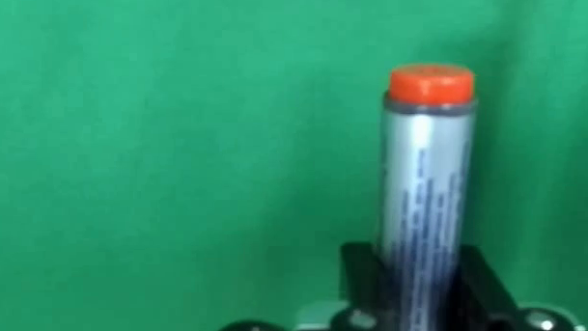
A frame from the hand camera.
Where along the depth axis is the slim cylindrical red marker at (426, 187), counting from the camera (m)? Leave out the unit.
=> 0.148
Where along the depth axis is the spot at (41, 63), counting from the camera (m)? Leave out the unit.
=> 0.184
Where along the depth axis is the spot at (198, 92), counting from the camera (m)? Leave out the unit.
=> 0.187
